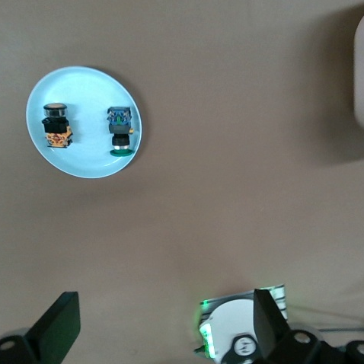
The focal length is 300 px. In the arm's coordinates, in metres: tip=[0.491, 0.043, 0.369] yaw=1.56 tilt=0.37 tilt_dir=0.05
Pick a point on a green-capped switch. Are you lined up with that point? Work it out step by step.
Green-capped switch: at (121, 131)
Spot straight below the gripper: (173, 122)
Gap right in the picture ≈ -0.085 m
Gap up in the picture ≈ -0.004 m
Picture right, in the arm's axes = (cos(yaw), sin(yaw)) = (cos(1.56), sin(1.56)) = (0.011, 1.000)
Picture up, in the arm's axes = (-sin(yaw), cos(yaw)) = (-1.000, 0.011)
Move = gap right × picture right + gap up × picture up = -0.085 × (0.011, 1.000) + (-0.004) × (-1.000, 0.011) = (0.003, -0.085) m
Goal = tip + move = (0.491, 0.043) + (0.003, -0.085) = (0.494, -0.042) m
Length of the move = √(0.003² + (-0.085)²) = 0.085 m
Lined up (within 0.02 m)? 0.085 ≥ 0.02, so no
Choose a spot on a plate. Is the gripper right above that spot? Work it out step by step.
Plate: at (86, 155)
Spot straight below the gripper: (173, 122)
Gap right in the picture ≈ -0.157 m
Gap up in the picture ≈ -0.054 m
Picture right, in the arm's axes = (cos(yaw), sin(yaw)) = (cos(1.56), sin(1.56)) = (0.011, 1.000)
Picture up, in the arm's axes = (-sin(yaw), cos(yaw)) = (-1.000, 0.011)
Move = gap right × picture right + gap up × picture up = -0.157 × (0.011, 1.000) + (-0.054) × (-1.000, 0.011) = (0.052, -0.158) m
Goal = tip + move = (0.491, 0.043) + (0.052, -0.158) = (0.543, -0.115) m
Length of the move = √(0.052² + (-0.158)²) = 0.166 m
Lined up (within 0.02 m)? 0.166 ≥ 0.02, so no
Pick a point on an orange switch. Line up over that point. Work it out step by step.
Orange switch: at (57, 128)
Spot straight below the gripper: (173, 122)
Gap right in the picture ≈ -0.185 m
Gap up in the picture ≈ 0.006 m, after correcting for the viewing angle (in raw pixels, the point is below the landing spot)
Picture right, in the arm's axes = (cos(yaw), sin(yaw)) = (cos(1.56), sin(1.56)) = (0.011, 1.000)
Picture up, in the arm's axes = (-sin(yaw), cos(yaw)) = (-1.000, 0.011)
Move = gap right × picture right + gap up × picture up = -0.185 × (0.011, 1.000) + 0.006 × (-1.000, 0.011) = (-0.008, -0.185) m
Goal = tip + move = (0.491, 0.043) + (-0.008, -0.185) = (0.483, -0.142) m
Length of the move = √((-0.008)² + (-0.185)²) = 0.185 m
Lined up to begin with (within 0.02 m)? 0.185 ≥ 0.02, so no
